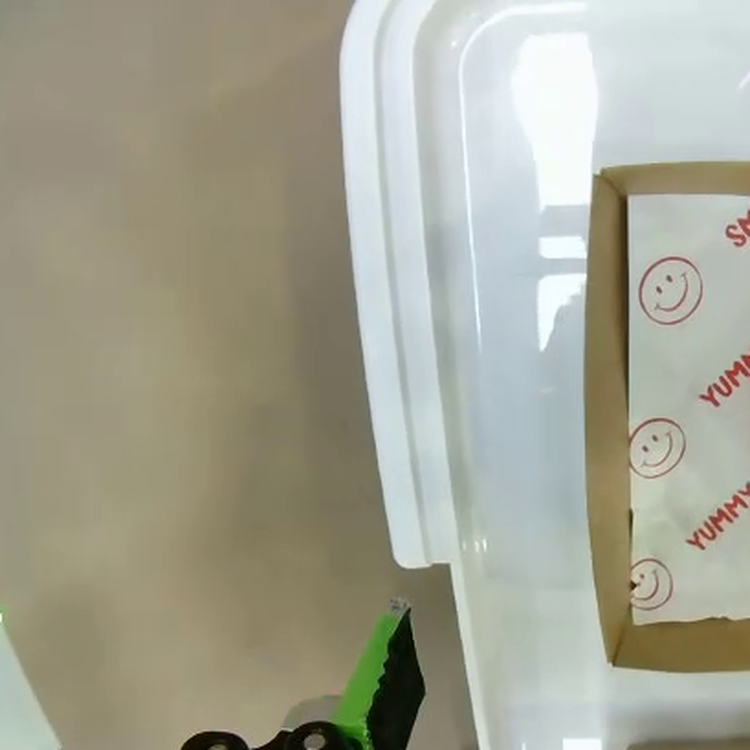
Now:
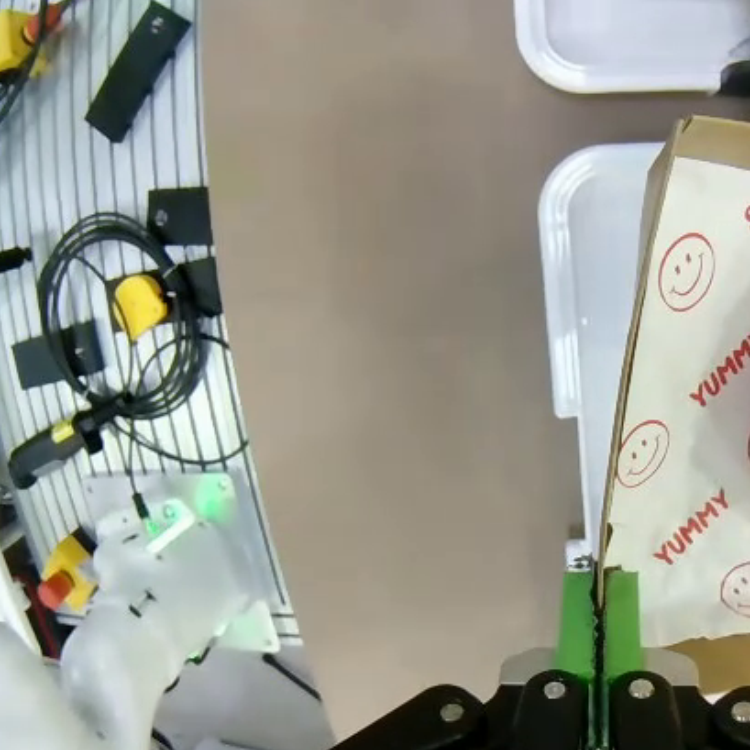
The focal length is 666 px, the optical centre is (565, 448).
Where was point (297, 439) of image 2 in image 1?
[21, 545]
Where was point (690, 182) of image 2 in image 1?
moved
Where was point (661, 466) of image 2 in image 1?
moved
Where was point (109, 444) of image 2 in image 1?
out of view
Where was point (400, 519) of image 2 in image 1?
[178, 697]
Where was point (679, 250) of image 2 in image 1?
moved
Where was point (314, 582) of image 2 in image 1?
out of view
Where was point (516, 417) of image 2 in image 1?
[339, 546]
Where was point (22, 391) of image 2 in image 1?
out of view
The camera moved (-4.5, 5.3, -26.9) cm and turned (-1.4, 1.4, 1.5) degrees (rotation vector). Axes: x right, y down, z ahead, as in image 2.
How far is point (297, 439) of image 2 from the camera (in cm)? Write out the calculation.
In image 1: (21, 545)
Lens distortion: too large to triangulate
Depth ≈ 49.4 cm
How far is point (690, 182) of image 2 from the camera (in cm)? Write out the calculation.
In image 1: it moved, so can't triangulate
Depth ≈ 13.5 cm
